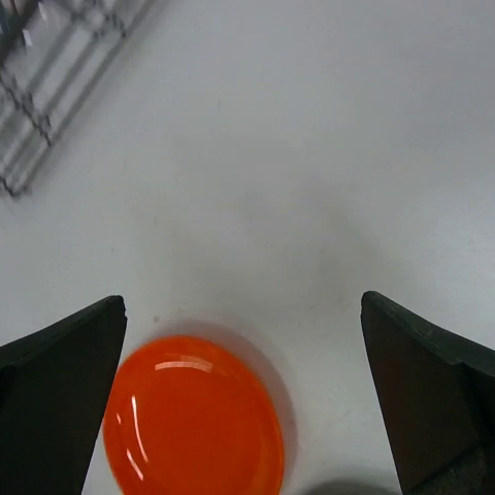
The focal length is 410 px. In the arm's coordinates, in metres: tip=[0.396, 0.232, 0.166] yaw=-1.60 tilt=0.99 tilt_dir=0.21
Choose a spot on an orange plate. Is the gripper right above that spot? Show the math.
Orange plate: at (191, 427)
Spot straight below the gripper: (318, 292)
Offset right in the picture: about -0.099 m
Offset up in the picture: about -0.100 m
Picture right, in the arm's axes = (cos(yaw), sin(yaw)) = (cos(-1.60), sin(-1.60)) = (-0.029, -1.000)
Picture up, in the arm's axes = (-sin(yaw), cos(yaw)) = (1.000, -0.029)
Move = offset right * picture right + offset up * picture up = -0.099 * (-0.029, -1.000) + (-0.100) * (1.000, -0.029) = (-0.097, 0.102) m
Target = tip + move = (0.396, 0.232) + (-0.097, 0.102) = (0.299, 0.334) m
Distance to move = sqrt((-0.097)^2 + 0.102^2) = 0.141 m
Lined up (within 0.02 m)? 0.141 >= 0.02, so no
